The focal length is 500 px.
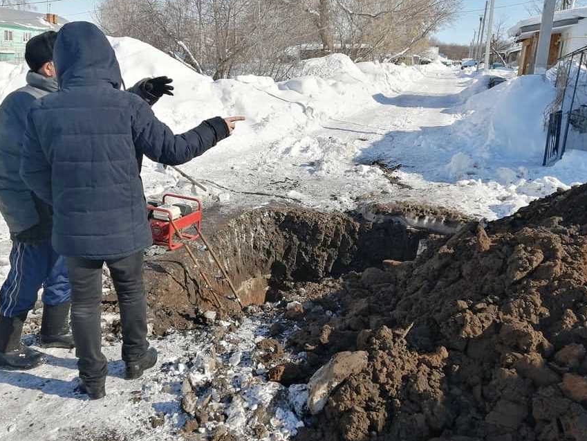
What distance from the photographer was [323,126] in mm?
12566

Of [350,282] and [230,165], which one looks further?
[230,165]

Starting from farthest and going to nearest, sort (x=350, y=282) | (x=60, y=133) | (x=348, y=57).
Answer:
(x=348, y=57), (x=350, y=282), (x=60, y=133)

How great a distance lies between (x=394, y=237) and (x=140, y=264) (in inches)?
153

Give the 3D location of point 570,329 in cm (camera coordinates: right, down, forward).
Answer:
(143, 56, 265)

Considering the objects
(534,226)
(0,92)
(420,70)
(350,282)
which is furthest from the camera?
(420,70)

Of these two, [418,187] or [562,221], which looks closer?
[562,221]

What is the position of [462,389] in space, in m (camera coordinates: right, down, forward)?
(0.87, 0.87, 2.63)

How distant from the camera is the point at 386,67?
27703mm

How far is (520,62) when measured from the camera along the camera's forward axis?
31157 millimetres

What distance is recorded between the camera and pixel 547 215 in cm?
410

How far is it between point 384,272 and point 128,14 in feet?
59.5

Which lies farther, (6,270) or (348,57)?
(348,57)

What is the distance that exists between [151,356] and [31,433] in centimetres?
76

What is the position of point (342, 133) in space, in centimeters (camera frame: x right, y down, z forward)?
(114, -204, 1173)

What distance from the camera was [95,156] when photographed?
237 cm

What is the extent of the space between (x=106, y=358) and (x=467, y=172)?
665cm

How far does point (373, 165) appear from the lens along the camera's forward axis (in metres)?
8.73

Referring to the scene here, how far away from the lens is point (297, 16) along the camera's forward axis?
20134 mm

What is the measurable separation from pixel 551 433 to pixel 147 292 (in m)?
3.04

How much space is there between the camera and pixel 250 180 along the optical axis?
24.8 feet

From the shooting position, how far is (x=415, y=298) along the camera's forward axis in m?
3.41

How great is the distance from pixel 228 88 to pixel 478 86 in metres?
13.5
